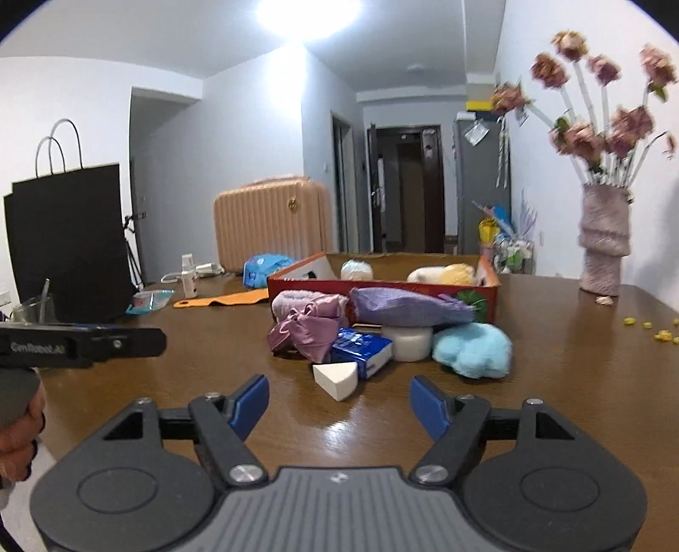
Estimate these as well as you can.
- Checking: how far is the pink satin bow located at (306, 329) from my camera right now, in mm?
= 312
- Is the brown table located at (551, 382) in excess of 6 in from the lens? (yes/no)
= yes
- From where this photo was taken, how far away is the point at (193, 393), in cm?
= 29.9
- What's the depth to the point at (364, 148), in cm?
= 444.2
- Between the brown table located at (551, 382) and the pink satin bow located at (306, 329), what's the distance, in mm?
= 266
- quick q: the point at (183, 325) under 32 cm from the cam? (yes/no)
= no
